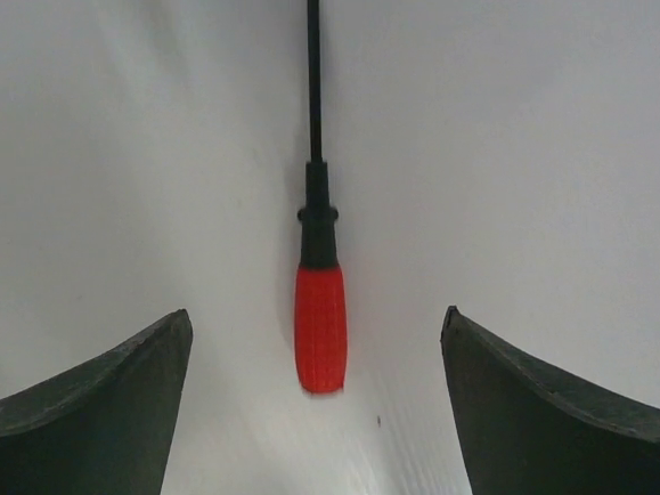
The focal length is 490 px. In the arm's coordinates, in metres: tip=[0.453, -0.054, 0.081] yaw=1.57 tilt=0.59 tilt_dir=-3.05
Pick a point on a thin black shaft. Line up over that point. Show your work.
Thin black shaft: at (311, 62)
Going straight down, the gripper lands at: (324, 272)
Gap right in the image ≈ -0.005 m
Gap up in the image ≈ 0.080 m
Image right, in the arm's axes = (cos(yaw), sin(yaw)) = (cos(1.57), sin(1.57)) = (0.001, 1.000)
Image up, in the arm's axes = (-sin(yaw), cos(yaw)) = (-1.000, 0.001)
Move = gap right × image right + gap up × image up = -0.005 × (0.001, 1.000) + 0.080 × (-1.000, 0.001) = (-0.080, -0.005) m
Target = tip + move = (0.453, -0.054) + (-0.080, -0.005) = (0.373, -0.059) m
Length of the move = √((-0.080)² + (-0.005)²) = 0.080 m
Lined up to begin with (within 0.02 m)? 0.080 ≥ 0.02, so no
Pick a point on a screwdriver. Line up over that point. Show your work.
Screwdriver: at (318, 301)
Going straight down, the gripper lands at: (324, 272)
Gap right in the image ≈ -0.002 m
Gap up in the image ≈ -0.011 m
Image right, in the arm's axes = (cos(yaw), sin(yaw)) = (cos(1.57), sin(1.57)) = (0.001, 1.000)
Image up, in the arm's axes = (-sin(yaw), cos(yaw)) = (-1.000, 0.001)
Move = gap right × image right + gap up × image up = -0.002 × (0.001, 1.000) + (-0.011) × (-1.000, 0.001) = (0.011, -0.002) m
Target = tip + move = (0.453, -0.054) + (0.011, -0.002) = (0.464, -0.056) m
Length of the move = √(0.011² + (-0.002)²) = 0.011 m
Lined up to begin with (within 0.02 m)? 0.011 < 0.02, so yes
